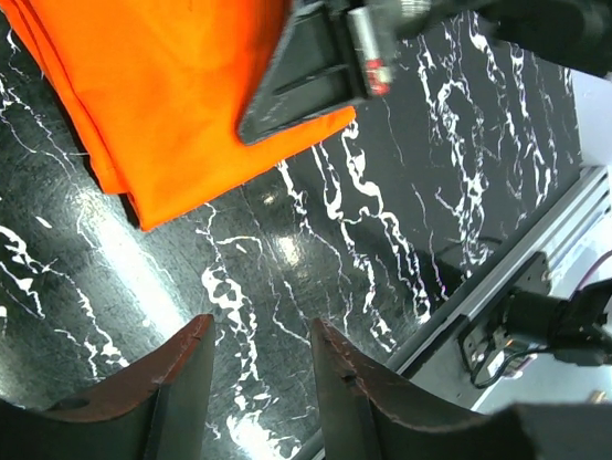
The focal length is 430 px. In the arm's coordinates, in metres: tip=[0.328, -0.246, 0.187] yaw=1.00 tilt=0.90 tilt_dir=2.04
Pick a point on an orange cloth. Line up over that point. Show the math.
Orange cloth: pixel (154, 77)
Where the gripper would land: (125, 268)
Error right in the picture ≈ 0.011 m
Error up in the picture ≈ 0.120 m
Picture right, in the arm's axes = (cos(yaw), sin(yaw)) = (cos(1.00), sin(1.00)) = (0.540, 0.841)
Picture up, in the arm's axes = (-sin(yaw), cos(yaw)) = (-0.841, 0.540)
Move = error right × picture right + error up × picture up = 0.011 × (0.540, 0.841) + 0.120 × (-0.841, 0.540) = (-0.095, 0.074) m
New position = tip + move = (0.328, -0.246) + (-0.095, 0.074) = (0.233, -0.172) m
Length of the move = √((-0.095)² + 0.074²) = 0.120 m
Lined up before moving (within 0.02 m)? 0.120 ≥ 0.02, so no
